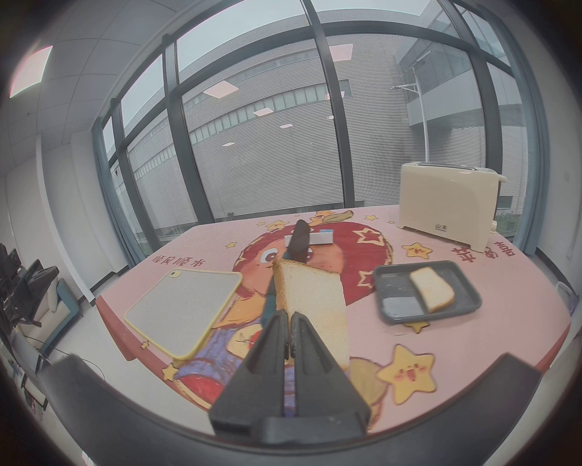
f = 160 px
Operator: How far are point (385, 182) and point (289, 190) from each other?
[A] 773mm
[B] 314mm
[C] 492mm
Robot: [A] 773mm
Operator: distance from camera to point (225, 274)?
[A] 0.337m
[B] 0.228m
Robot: [A] 0.337m
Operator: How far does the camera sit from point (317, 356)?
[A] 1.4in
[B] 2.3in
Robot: [B] 2.3in
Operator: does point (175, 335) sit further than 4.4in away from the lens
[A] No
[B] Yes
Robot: [B] Yes
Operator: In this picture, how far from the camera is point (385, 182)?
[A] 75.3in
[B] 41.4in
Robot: [B] 41.4in
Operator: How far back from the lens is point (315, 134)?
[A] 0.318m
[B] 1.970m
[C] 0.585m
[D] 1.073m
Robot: [D] 1.073m
